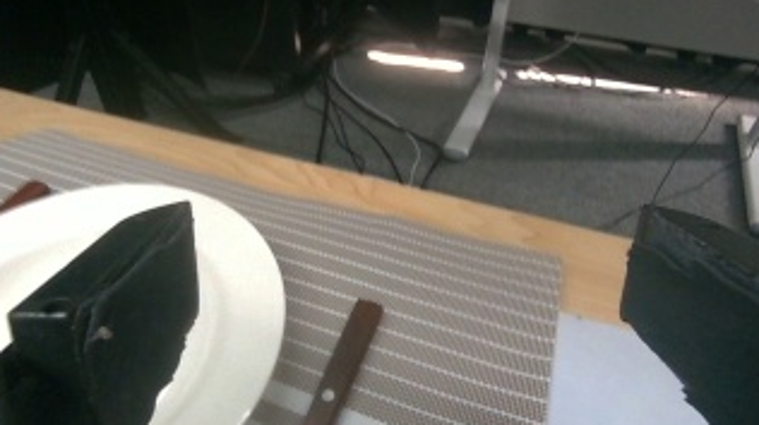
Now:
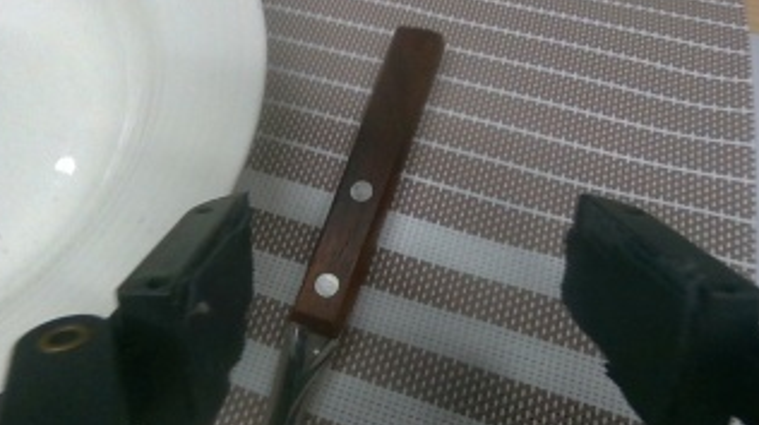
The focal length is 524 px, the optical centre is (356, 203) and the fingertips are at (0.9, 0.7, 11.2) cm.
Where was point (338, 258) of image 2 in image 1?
out of view
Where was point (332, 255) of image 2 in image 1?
out of view
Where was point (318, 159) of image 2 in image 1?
[307, 374]
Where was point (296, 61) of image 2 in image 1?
[299, 314]
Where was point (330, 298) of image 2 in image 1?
out of view
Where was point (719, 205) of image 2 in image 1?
[527, 414]
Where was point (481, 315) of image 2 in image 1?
out of view
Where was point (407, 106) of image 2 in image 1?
[358, 344]
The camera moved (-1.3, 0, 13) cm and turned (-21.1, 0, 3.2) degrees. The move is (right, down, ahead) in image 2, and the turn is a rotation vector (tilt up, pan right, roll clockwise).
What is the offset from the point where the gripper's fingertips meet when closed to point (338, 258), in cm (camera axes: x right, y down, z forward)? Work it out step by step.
Same point in image 1: out of view, so can't triangulate
Depth by eye ≈ 13.0 cm
Right of the camera = (x - centre x) × depth / focal length = (338 - 356) × 13.0 / 524 = -0.4 cm
Down from the camera = (y - centre y) × depth / focal length = (258 - 203) × 13.0 / 524 = 1.4 cm
Offset = (right, down, depth) - fingertips = (-0.4, 1.4, 13.0) - (0.9, 0.7, 11.2) = (-1.3, 0.7, 1.8) cm
Between the fingers? maybe
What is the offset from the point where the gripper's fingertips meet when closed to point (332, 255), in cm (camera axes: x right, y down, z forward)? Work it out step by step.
Same point in image 1: out of view, so can't triangulate
Depth by eye ≈ 13.0 cm
Right of the camera = (x - centre x) × depth / focal length = (332 - 356) × 13.0 / 524 = -0.6 cm
Down from the camera = (y - centre y) × depth / focal length = (255 - 203) × 13.0 / 524 = 1.3 cm
Offset = (right, down, depth) - fingertips = (-0.6, 1.3, 13.0) - (0.9, 0.7, 11.2) = (-1.5, 0.6, 1.8) cm
Between the fingers? maybe
